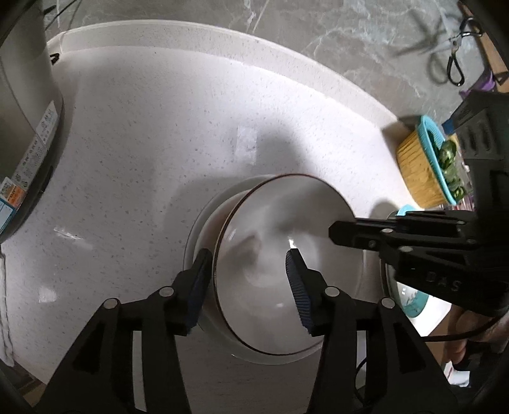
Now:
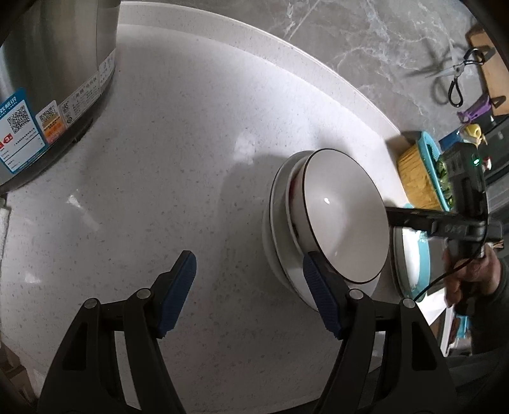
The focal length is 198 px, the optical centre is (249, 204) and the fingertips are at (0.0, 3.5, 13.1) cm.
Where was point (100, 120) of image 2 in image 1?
[59, 166]
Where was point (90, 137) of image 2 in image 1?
[53, 185]
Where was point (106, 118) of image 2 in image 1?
[63, 164]
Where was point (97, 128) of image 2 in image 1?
[58, 174]
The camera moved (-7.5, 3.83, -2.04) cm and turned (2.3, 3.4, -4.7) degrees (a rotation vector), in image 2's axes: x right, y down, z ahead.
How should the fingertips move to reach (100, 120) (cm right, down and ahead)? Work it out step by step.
Match in image 1: (59, 166)
Lens distortion: too large to triangulate
Estimated depth ≈ 16.7 cm
Right of the camera ≈ -17.6 cm
Down from the camera ≈ -9.9 cm
From the fingertips = (right, down, depth) − fingertips = (-17.6, -9.9, 16.7) − (0.0, 3.5, 13.1) = (-17.6, -13.4, 3.6) cm
If I closed now, would that point be between the fingertips? no
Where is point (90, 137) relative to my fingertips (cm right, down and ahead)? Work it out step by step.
Match in image 1: (53, 185)
Lens distortion: too large to triangulate
Estimated depth ≈ 15.6 cm
Right of the camera ≈ -17.8 cm
Down from the camera ≈ -7.6 cm
From the fingertips = (right, down, depth) − fingertips = (-17.8, -7.6, 15.6) − (0.0, 3.5, 13.1) = (-17.8, -11.1, 2.5) cm
If I closed now, would that point be between the fingertips? no
